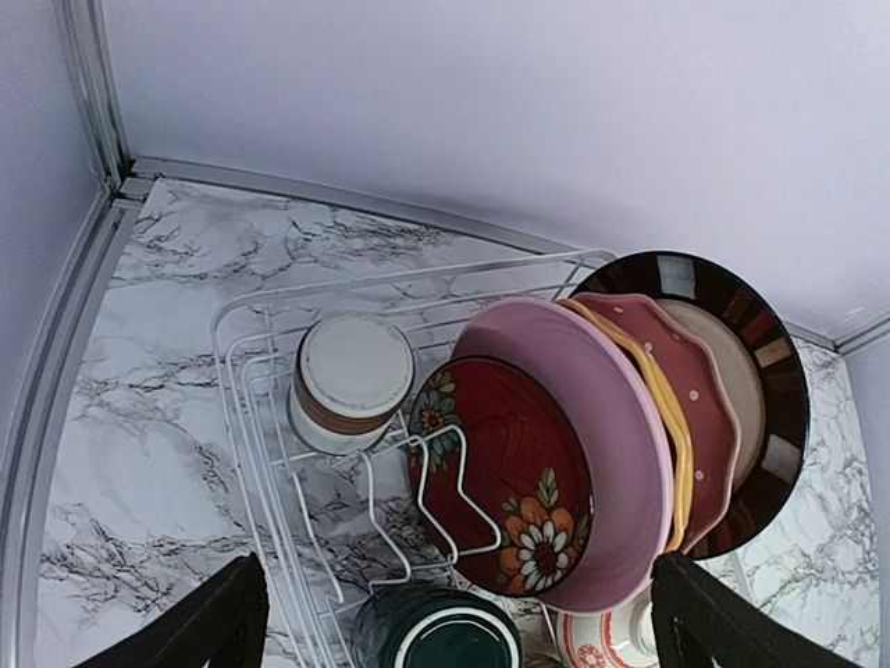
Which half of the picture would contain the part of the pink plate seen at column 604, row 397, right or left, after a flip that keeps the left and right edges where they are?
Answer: right
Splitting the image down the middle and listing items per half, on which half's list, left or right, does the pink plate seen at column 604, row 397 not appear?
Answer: left
